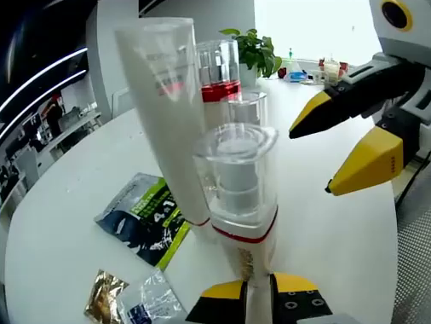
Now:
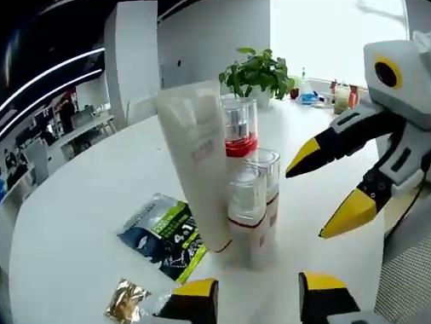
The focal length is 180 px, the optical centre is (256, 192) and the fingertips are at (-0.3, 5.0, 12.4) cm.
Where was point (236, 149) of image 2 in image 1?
[214, 91]
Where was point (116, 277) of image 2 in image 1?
[95, 269]
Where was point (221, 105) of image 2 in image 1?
[192, 39]
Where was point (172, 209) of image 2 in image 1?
[153, 187]
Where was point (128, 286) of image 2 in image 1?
[105, 277]
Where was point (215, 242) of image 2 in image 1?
[196, 212]
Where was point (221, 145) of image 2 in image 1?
[195, 83]
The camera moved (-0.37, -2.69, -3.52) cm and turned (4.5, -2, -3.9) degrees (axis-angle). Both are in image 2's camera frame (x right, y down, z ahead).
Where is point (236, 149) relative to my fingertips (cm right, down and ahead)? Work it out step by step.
In image 1: (214, 91)
Lens distortion: too large to triangulate
Depth by eye ≈ 15.6 cm
Right of the camera = (x − centre x) × depth ÷ focal length = (236 − 256) × 15.6 ÷ 180 = -1.7 cm
Down from the camera = (y − centre y) × depth ÷ focal length = (149 − 192) × 15.6 ÷ 180 = -3.7 cm
From the fingertips = (right, down, depth) − fingertips = (-1.7, -3.7, 15.6) − (-0.3, 5.0, 12.4) = (-1.4, -8.7, 3.2) cm
If I closed now, would that point be between the fingertips? no
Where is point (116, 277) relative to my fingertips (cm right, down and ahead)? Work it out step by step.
In image 1: (95, 269)
Lens distortion: too large to triangulate
Depth by eye ≈ 16.9 cm
Right of the camera ≈ -19.1 cm
Down from the camera ≈ 11.6 cm
From the fingertips = (right, down, depth) − fingertips = (-19.1, 11.6, 16.9) − (-0.3, 5.0, 12.4) = (-18.8, 6.6, 4.5) cm
If I closed now, would that point be between the fingertips? no
